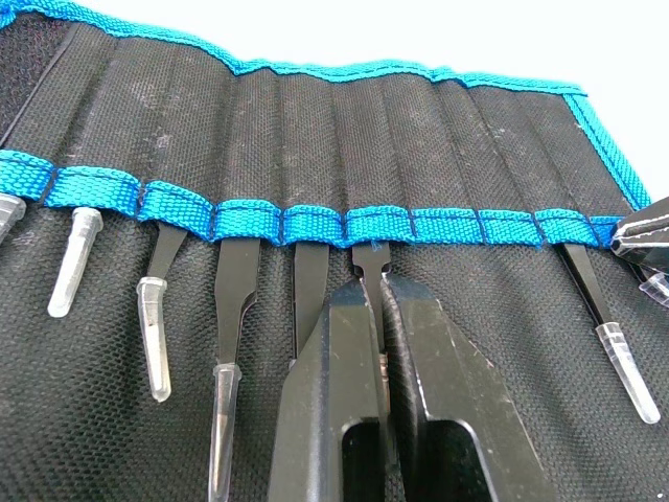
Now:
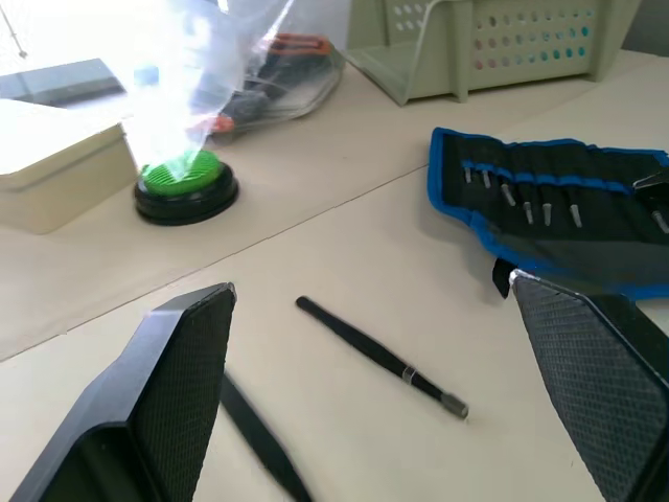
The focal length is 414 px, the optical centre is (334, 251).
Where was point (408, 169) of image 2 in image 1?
out of view
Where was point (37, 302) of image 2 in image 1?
out of view
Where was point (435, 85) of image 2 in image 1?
out of view
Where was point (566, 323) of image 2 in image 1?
on the gripper
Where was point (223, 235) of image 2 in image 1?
out of view
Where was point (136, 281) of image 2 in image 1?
out of view
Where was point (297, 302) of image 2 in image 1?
out of view
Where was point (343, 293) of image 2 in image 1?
out of view
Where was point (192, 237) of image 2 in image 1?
out of view
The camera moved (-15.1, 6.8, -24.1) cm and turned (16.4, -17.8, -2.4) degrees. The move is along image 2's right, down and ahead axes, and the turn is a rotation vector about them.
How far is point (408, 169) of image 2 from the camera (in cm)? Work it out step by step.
Same point in image 1: out of view, so can't triangulate
Depth by eye ≈ 40.8 cm
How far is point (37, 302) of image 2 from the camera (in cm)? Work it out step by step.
Same point in image 1: out of view, so can't triangulate
Depth by eye ≈ 27.8 cm
